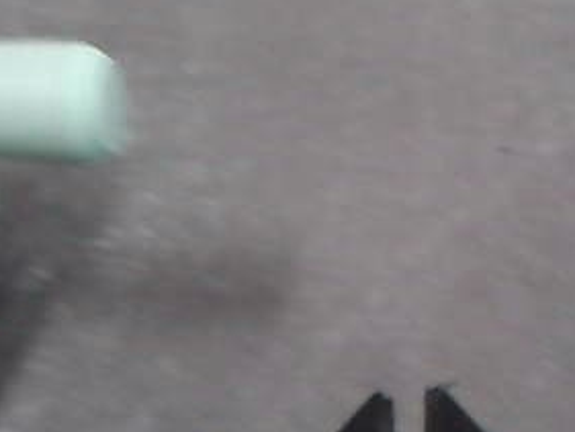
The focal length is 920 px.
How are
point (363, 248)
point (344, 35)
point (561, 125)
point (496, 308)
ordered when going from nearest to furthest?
1. point (496, 308)
2. point (363, 248)
3. point (561, 125)
4. point (344, 35)

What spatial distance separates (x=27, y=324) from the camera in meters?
0.35

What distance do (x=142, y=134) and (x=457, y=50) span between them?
20.5 cm

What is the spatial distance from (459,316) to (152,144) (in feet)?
0.63

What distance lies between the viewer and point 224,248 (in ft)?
1.26

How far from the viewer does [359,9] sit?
0.62 m

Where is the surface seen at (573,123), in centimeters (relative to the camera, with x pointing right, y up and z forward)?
(15.0, 4.9, 47.1)

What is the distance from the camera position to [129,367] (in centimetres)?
32.5

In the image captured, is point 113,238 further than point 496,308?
Yes

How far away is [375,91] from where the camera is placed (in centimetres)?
51.0

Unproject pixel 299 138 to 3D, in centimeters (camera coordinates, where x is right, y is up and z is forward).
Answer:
(0.6, 3.9, 46.4)

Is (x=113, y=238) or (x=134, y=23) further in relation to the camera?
(x=134, y=23)

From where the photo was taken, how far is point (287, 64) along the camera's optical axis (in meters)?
0.54

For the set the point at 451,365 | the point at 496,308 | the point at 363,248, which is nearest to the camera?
the point at 451,365

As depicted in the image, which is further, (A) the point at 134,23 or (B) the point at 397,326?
(A) the point at 134,23

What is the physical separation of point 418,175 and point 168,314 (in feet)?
0.47

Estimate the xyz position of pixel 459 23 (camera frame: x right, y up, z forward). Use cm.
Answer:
(11.2, 12.7, 59.4)

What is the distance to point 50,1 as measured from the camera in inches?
24.95

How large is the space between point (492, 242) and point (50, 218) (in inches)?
7.38

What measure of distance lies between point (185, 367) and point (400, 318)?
0.08 meters

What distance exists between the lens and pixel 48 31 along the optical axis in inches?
23.26

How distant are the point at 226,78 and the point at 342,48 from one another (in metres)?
0.08

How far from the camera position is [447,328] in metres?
0.34
